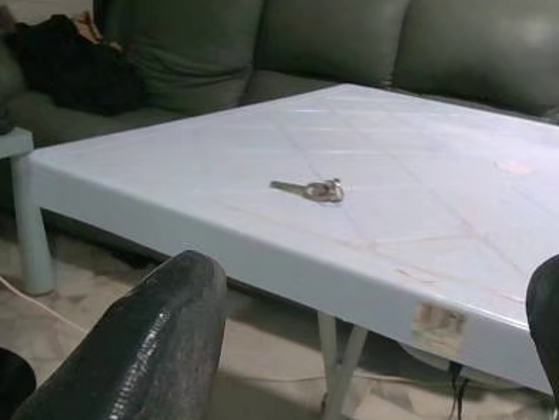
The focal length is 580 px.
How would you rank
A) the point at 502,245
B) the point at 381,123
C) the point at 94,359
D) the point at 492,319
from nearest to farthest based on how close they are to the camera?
the point at 94,359
the point at 492,319
the point at 502,245
the point at 381,123

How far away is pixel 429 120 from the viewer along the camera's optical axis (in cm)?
87.7

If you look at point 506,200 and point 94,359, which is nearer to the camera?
point 94,359

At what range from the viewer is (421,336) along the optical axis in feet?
1.160

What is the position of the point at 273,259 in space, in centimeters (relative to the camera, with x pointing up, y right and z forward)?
(-3.5, -0.4, 40.2)

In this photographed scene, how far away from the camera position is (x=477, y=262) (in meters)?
0.405

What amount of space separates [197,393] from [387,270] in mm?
307

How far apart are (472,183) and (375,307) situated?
27.9 cm

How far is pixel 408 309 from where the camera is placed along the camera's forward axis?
35.7 centimetres

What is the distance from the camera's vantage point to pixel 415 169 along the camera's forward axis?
614 millimetres

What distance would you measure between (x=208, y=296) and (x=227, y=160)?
48.6cm

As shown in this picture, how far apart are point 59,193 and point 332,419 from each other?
565mm

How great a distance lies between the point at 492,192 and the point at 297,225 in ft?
0.805

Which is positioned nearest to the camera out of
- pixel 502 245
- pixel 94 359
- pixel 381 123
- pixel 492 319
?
pixel 94 359

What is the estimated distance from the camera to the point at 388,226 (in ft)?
1.490

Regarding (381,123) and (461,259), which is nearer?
(461,259)

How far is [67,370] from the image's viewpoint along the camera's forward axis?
66 millimetres

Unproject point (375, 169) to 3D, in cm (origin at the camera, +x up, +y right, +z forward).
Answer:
(4.1, 10.0, 59.6)

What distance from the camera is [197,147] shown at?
60.1cm

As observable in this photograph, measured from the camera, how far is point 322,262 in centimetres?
38.5

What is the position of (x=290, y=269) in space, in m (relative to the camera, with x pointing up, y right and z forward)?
(-0.041, 0.008, 0.396)

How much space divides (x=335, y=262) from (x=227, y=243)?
0.083 metres

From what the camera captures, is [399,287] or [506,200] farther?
[506,200]
